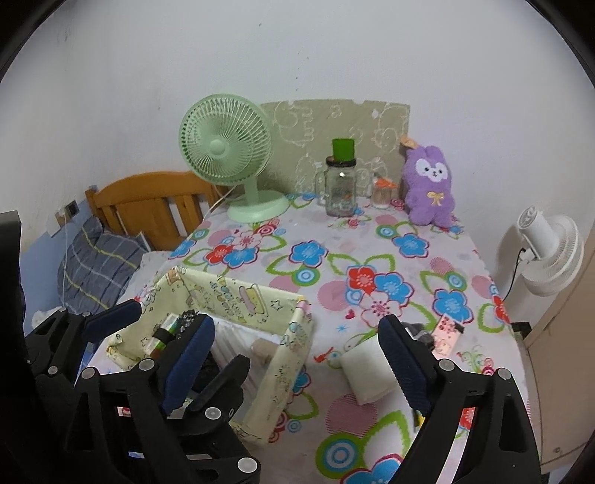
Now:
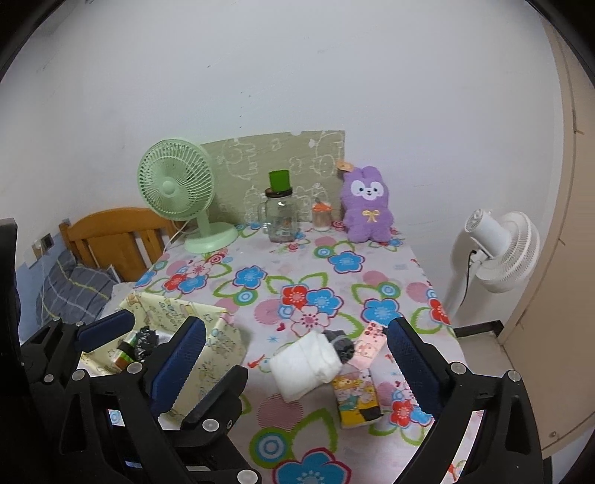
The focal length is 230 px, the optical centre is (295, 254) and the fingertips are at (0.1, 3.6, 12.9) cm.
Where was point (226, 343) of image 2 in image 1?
[301, 338]
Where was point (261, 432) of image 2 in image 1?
[329, 438]
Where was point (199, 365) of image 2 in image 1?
[276, 370]
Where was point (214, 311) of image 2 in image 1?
[287, 298]
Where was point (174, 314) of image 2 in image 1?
[229, 297]
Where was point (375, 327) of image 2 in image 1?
[448, 321]
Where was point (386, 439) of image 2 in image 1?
[453, 443]
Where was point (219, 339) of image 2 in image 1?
[296, 335]
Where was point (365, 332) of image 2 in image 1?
[439, 326]
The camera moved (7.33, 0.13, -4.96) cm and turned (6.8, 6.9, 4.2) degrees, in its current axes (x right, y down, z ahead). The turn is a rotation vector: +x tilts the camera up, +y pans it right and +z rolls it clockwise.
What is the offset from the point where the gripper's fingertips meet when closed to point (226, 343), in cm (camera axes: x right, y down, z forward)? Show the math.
Match in image 1: (301, 338)
Lens distortion: too large to triangulate
Depth ≈ 26.3 cm
Right of the camera ≈ -8.6 cm
Down from the camera ≈ 11.1 cm
From the fingertips = (right, down, depth) − fingertips = (-8.6, 11.1, 26.3) − (0.1, 3.6, 12.9) = (-8.7, 7.5, 13.4) cm
Would closing now pinch that exact spot? no
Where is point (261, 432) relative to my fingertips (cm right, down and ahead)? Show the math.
Match in image 1: (329, 438)
Lens distortion: too large to triangulate
Depth ≈ 21.7 cm
Right of the camera ≈ -4.2 cm
Down from the camera ≈ 21.7 cm
From the fingertips = (right, down, depth) − fingertips = (-4.2, 21.7, 21.7) − (0.1, 3.6, 12.9) = (-4.3, 18.1, 8.8) cm
Would closing now pinch that exact spot? no
